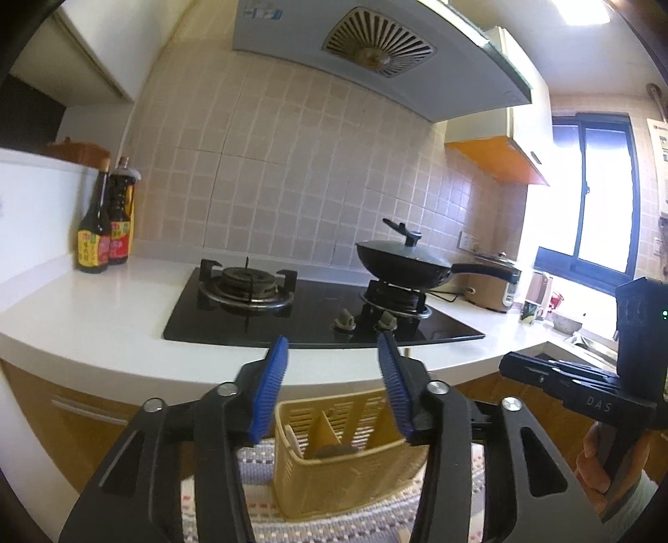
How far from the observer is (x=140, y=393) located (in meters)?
0.21

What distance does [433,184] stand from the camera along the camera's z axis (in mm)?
1029

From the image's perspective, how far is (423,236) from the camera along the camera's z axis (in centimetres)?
107.6

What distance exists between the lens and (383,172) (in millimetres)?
923

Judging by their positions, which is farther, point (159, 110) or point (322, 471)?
point (159, 110)

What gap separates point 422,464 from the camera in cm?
23.8

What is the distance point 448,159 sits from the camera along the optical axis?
1028 millimetres

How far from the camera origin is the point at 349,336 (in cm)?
45.2

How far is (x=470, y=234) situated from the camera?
1202 mm

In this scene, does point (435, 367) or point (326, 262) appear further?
point (326, 262)

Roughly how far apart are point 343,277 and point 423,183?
0.54m

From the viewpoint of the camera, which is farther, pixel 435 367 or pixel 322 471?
pixel 435 367

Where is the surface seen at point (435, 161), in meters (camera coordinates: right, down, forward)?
(0.453, -0.517, 1.002)

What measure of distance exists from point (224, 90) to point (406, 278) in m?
0.82

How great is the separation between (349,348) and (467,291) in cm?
90.6

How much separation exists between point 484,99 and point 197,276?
108.1cm

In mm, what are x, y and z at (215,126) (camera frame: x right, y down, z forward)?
(-377, -479, 653)

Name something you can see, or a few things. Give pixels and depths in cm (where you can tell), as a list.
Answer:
- yellow basket (334, 472): 16.3 cm
- woven mat (267, 514)
